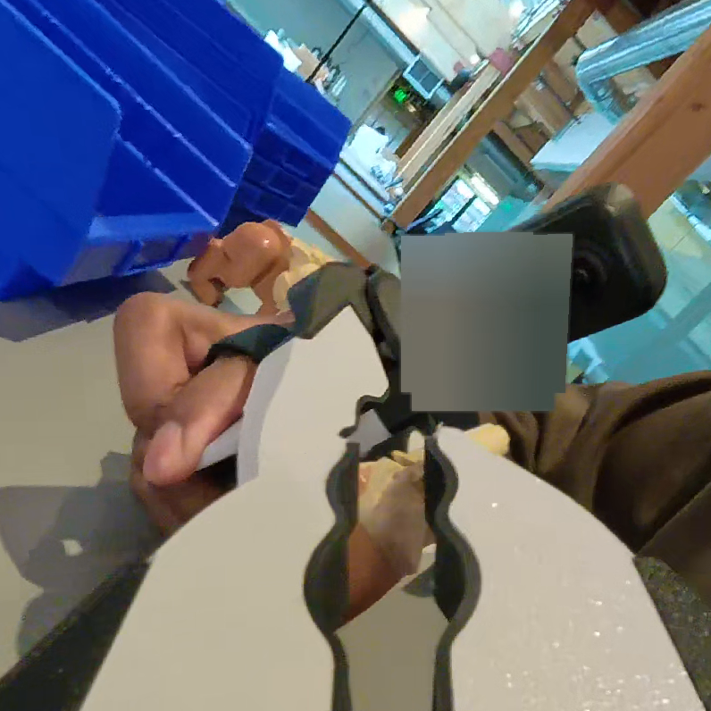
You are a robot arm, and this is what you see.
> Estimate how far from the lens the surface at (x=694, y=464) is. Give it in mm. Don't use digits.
three hundred ninety-four millimetres
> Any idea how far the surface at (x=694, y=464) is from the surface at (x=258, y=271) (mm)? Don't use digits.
three hundred eleven millimetres
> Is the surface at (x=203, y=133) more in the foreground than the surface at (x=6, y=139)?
nope
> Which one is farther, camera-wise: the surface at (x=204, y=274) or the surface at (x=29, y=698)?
the surface at (x=204, y=274)
